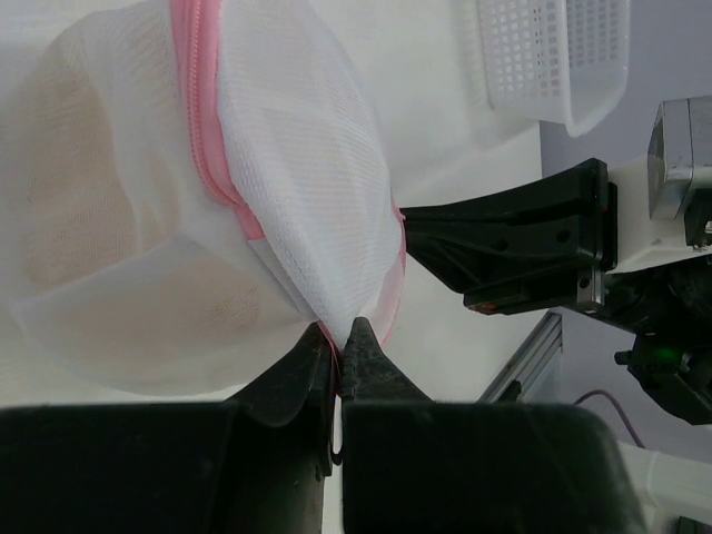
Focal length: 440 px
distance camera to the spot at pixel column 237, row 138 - 12 centimeters
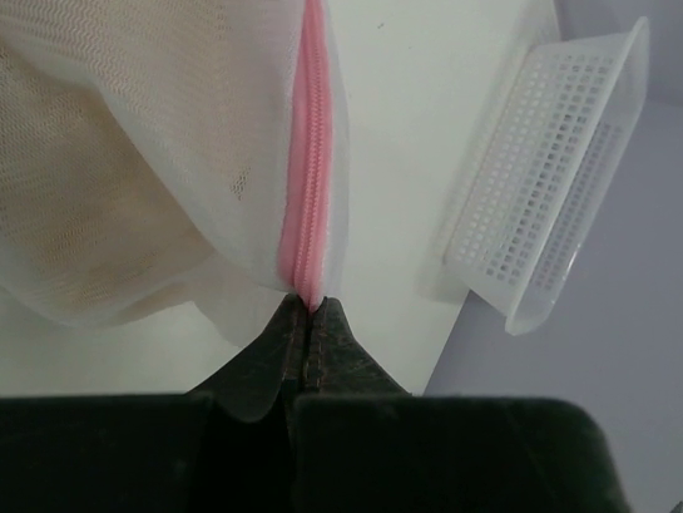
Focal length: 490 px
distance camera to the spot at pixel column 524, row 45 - 54 centimeters
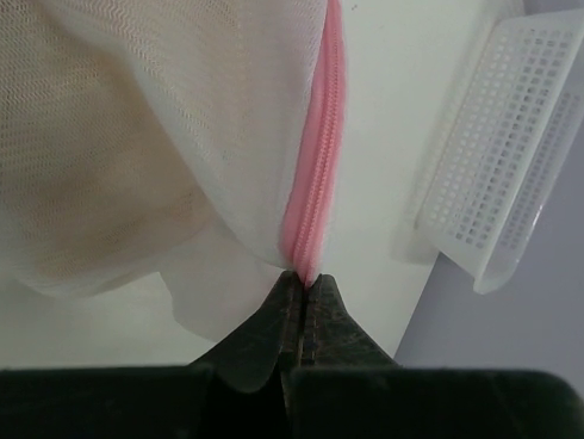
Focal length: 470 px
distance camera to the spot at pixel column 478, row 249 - 50 centimeters
